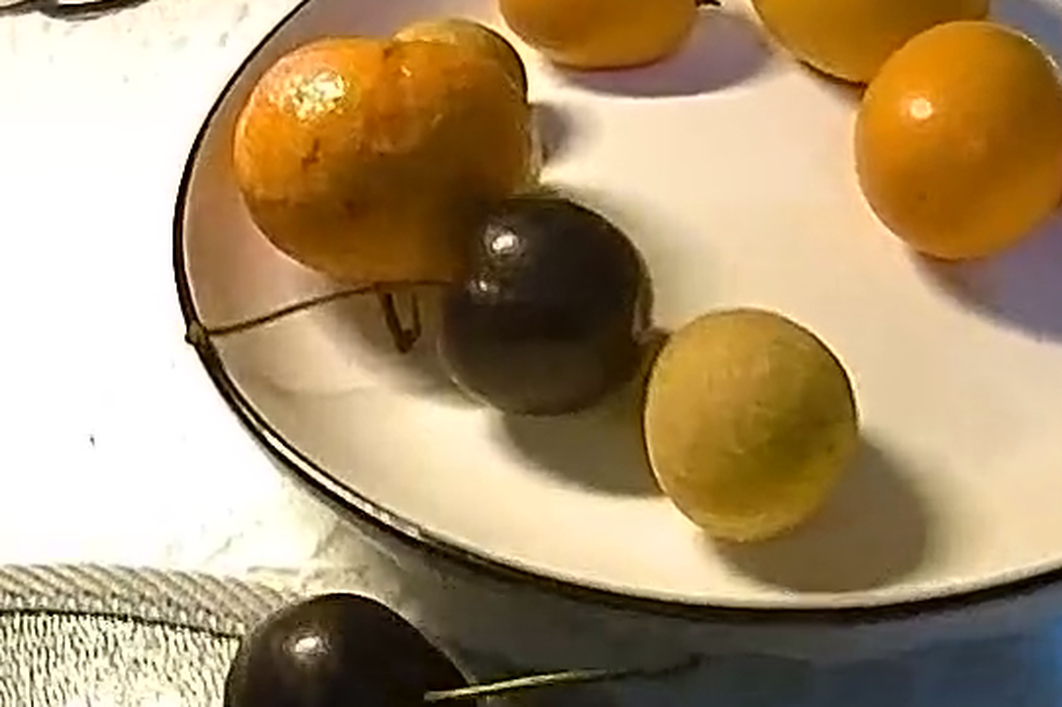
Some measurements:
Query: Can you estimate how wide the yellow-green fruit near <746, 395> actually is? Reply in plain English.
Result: roughly 2.5 centimeters
